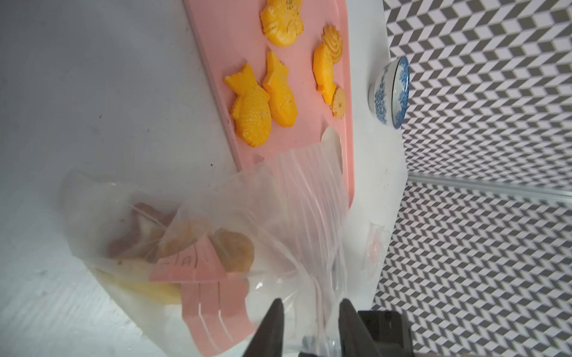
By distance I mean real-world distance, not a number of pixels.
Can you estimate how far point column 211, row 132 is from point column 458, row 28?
~53 centimetres
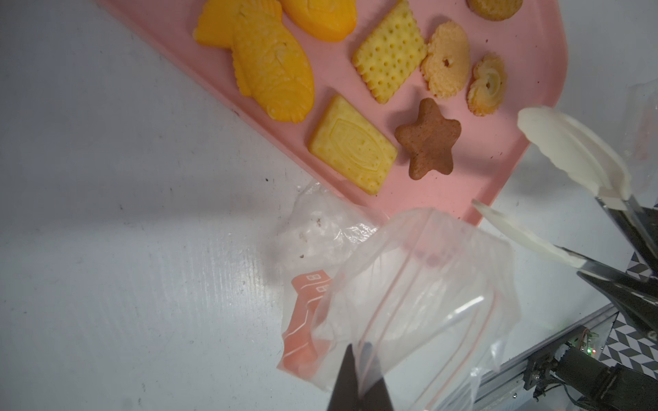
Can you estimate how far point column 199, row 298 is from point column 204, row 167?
~7 centimetres
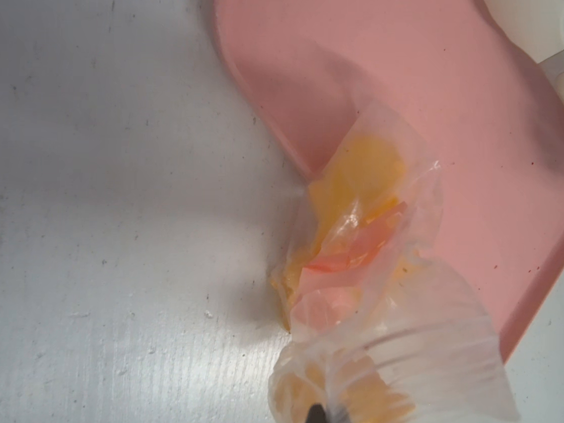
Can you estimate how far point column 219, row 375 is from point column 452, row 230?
~17 centimetres
